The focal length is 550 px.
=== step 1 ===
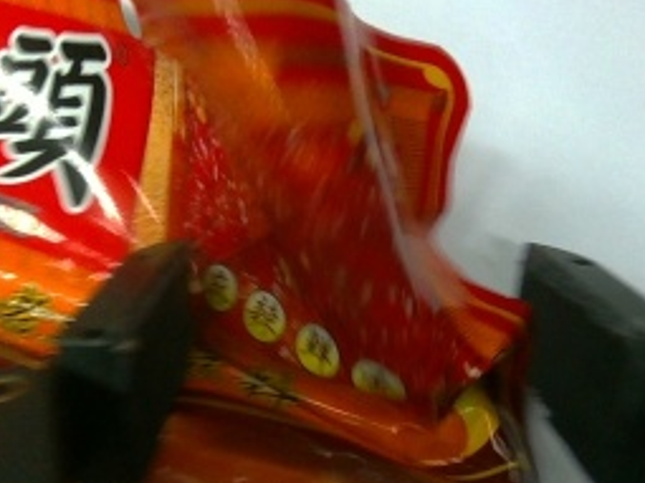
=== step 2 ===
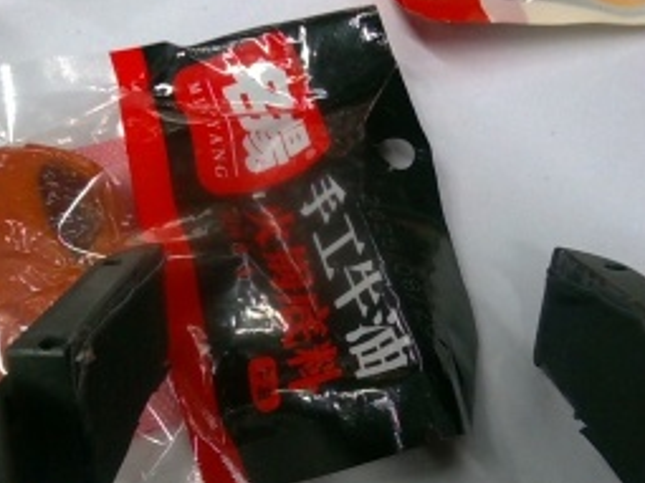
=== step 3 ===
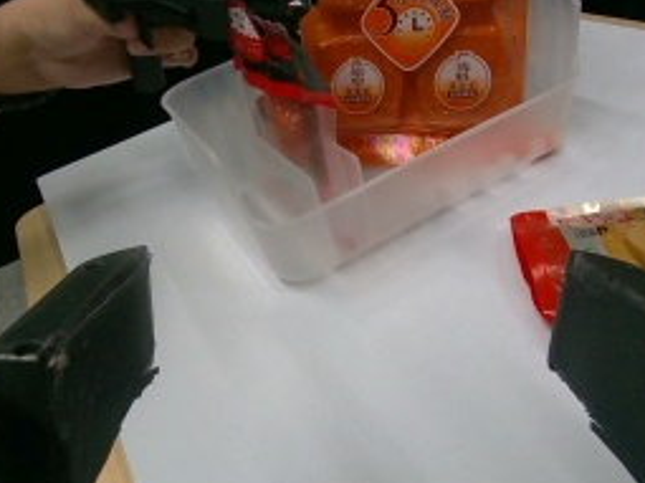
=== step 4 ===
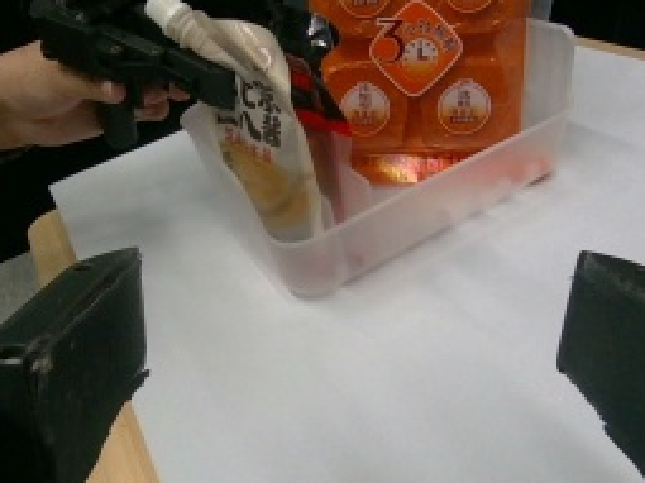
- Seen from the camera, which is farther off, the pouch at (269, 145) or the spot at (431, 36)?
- The spot at (431, 36)
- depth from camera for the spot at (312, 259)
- 31.4 cm
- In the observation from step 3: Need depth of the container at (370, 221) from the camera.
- 30.9 cm
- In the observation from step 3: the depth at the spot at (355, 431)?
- 23.6 cm
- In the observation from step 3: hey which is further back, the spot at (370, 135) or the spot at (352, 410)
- The spot at (370, 135)
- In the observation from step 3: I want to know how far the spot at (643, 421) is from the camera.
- 7.5 cm
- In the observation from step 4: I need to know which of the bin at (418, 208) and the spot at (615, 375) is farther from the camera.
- The bin at (418, 208)
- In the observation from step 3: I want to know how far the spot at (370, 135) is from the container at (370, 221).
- 10.2 cm
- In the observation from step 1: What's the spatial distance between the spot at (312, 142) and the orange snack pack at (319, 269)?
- 1.9 cm
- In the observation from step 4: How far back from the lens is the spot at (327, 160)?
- 31.3 cm
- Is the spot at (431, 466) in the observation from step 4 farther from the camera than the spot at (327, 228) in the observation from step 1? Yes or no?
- Yes
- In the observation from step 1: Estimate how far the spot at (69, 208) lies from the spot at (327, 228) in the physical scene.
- 4.1 cm
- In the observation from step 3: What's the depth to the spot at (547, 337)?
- 25.3 cm
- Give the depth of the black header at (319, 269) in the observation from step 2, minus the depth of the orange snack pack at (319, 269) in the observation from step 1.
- 2.2 cm
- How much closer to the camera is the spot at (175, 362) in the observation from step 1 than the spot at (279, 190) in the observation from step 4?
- 23.0 cm
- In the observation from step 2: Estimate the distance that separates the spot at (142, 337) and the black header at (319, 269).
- 3.8 cm
